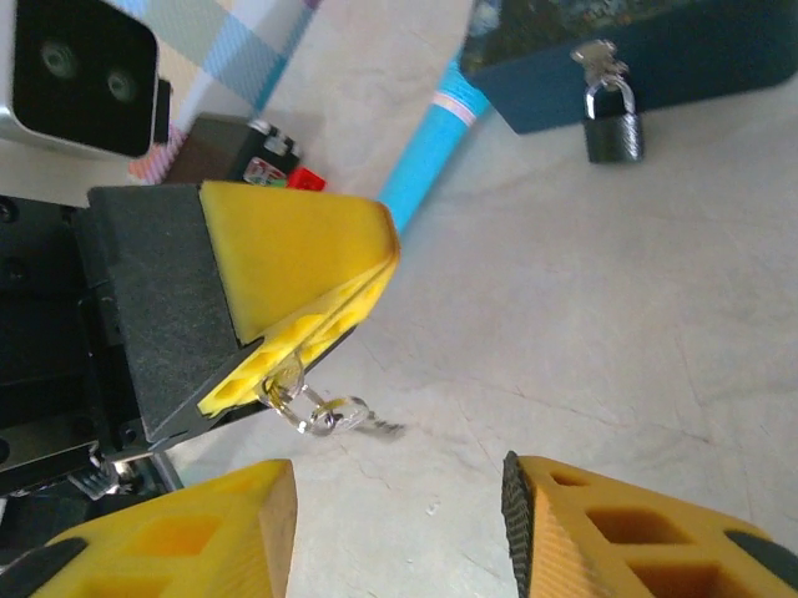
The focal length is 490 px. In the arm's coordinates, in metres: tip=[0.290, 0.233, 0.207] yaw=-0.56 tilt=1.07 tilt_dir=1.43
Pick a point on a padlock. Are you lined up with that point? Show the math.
Padlock: at (614, 137)
Where the gripper would land, going straight down: (650, 520)
Gap right in the image: about 0.034 m (as if seen from straight overhead; perspective puts the point's pixel left of the landing spot)
Gap up in the image: about 0.204 m
Image right, in the arm's axes = (cos(yaw), sin(yaw)) = (cos(-0.56), sin(-0.56)) = (0.847, -0.531)
Image up, in the arm's axes = (-sin(yaw), cos(yaw)) = (0.531, 0.847)
Move = gap right * image right + gap up * image up = 0.034 * (0.847, -0.531) + 0.204 * (0.531, 0.847) = (0.137, 0.155) m
Target = tip + move = (0.290, 0.233) + (0.137, 0.155) = (0.427, 0.388) m
Distance to move = sqrt(0.137^2 + 0.155^2) = 0.207 m
Lined up (within 0.02 m)? 0.207 >= 0.02, so no
